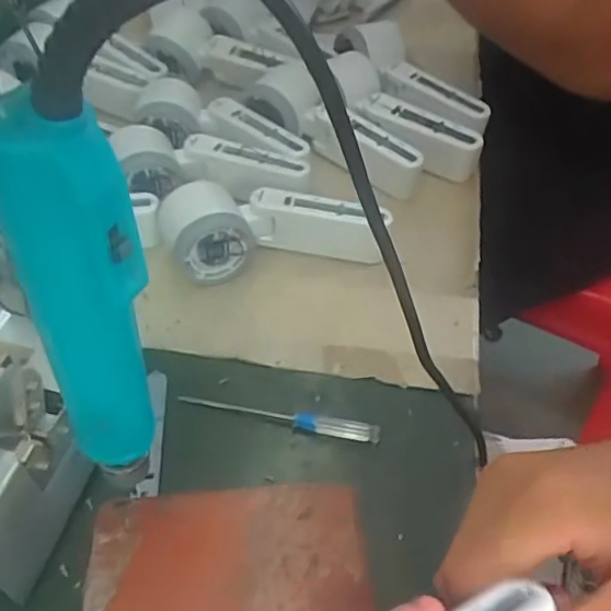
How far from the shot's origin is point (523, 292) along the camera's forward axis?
710mm

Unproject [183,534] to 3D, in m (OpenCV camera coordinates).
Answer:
(-0.059, 0.111, 0.299)

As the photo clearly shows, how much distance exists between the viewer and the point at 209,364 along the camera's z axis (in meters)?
0.412

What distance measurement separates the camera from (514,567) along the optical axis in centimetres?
22.4

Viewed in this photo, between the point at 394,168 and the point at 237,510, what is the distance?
1.003 ft

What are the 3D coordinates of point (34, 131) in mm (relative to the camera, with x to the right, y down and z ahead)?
(-70, -45, 159)

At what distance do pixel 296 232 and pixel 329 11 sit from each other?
373 mm

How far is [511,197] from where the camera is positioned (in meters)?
0.677

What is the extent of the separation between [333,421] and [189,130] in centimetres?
28.5

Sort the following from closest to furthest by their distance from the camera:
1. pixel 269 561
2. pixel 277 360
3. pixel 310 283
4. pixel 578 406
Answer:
1. pixel 269 561
2. pixel 277 360
3. pixel 310 283
4. pixel 578 406

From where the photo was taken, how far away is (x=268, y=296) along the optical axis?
0.454 metres

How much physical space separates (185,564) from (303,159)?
0.309 meters

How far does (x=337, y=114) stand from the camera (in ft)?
0.577

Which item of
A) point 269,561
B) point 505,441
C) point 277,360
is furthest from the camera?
point 505,441

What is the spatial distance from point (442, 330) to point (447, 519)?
5.33 inches

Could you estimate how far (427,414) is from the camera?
1.263ft

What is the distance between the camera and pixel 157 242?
0.472 metres

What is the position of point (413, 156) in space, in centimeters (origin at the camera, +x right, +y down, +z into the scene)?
(8.7, -12.0, 49.7)

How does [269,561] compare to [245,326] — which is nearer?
[269,561]

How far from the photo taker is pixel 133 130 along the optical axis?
1.612 feet

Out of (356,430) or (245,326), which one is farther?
(245,326)

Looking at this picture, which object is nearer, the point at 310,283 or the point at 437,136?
the point at 310,283

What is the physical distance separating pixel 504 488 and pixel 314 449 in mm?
148
